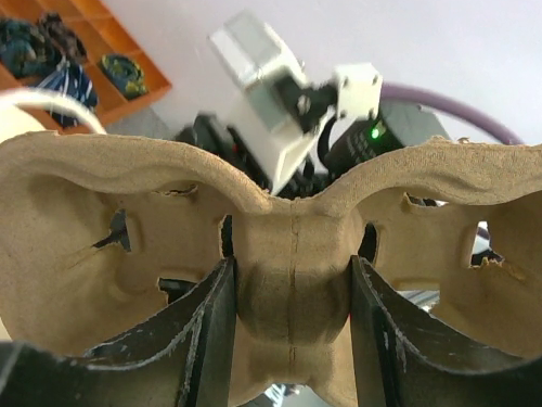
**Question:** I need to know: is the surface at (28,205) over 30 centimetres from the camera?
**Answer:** no

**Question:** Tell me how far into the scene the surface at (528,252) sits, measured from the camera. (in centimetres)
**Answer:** approximately 14.6 centimetres

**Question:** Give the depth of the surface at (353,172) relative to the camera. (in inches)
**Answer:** approximately 4.7 inches

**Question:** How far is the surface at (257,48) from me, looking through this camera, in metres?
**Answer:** approximately 0.182 metres

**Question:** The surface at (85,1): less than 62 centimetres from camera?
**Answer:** no

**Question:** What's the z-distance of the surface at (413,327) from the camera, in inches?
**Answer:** approximately 3.3 inches

